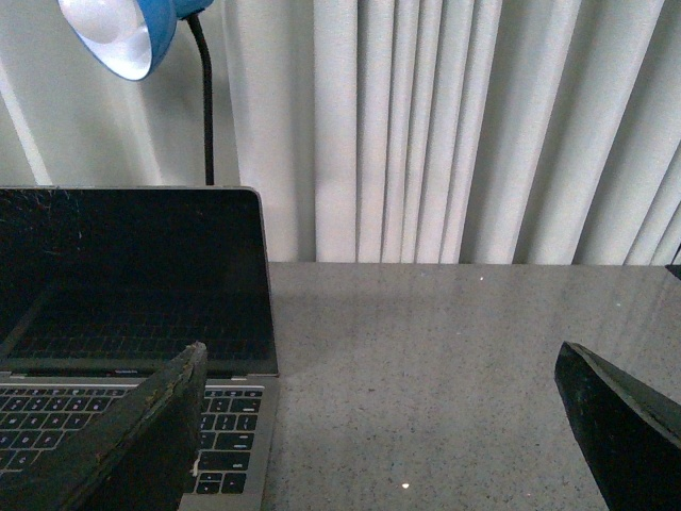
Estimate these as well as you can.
How far off is the black stem at <208, 108> from the spot at <549, 151>?
44.2 cm

How far off is the spot at <505, 279> from the spot at <306, 53>?
40.0 cm

How far off is the spot at <412, 157> from the blue shade at <132, 32>?
33.3 cm

How far off is the spot at <569, 114> from the spot at <46, 100>?
65.5 cm

Give the depth of the blue shade at <132, 32> relative to the camera.
35.3 cm

How big is the depth gap between the spot at <306, 53> and the spot at <48, 267>?
17.0 cm

Could you estimate how far the black stem at <208, 108> is from the camera?
45.6 cm

